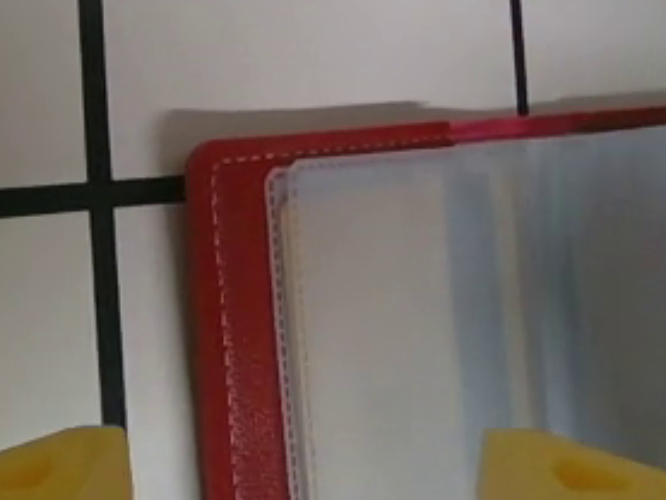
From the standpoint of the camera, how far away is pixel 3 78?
0.123 metres

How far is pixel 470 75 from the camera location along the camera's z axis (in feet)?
0.616

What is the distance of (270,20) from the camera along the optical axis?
153 mm

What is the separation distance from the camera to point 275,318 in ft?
0.482

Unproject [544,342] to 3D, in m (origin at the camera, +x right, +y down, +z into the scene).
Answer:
(0.041, 0.018, 0.191)

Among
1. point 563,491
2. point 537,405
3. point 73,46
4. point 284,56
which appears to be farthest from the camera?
point 537,405

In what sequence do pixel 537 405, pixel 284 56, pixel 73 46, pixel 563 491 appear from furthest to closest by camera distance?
pixel 537 405 → pixel 284 56 → pixel 73 46 → pixel 563 491

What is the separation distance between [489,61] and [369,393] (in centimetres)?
7.4

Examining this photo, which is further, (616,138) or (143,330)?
(616,138)

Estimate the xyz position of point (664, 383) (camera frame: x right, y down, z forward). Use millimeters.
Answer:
(74, 29, 221)

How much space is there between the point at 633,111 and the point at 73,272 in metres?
0.143

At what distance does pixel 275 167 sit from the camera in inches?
5.79

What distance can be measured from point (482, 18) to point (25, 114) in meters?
0.101

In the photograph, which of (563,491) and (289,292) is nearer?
(563,491)

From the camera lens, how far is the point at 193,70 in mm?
144

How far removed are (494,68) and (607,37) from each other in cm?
4.4

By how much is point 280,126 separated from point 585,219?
7.7cm

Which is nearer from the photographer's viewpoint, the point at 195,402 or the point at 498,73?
the point at 195,402

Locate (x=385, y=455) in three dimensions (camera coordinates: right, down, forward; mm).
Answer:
(8, 33, 162)

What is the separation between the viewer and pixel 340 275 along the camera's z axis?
154 mm

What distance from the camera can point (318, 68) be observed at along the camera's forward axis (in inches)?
6.32

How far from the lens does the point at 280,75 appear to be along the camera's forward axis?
15.5cm

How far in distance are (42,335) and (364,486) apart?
0.059m
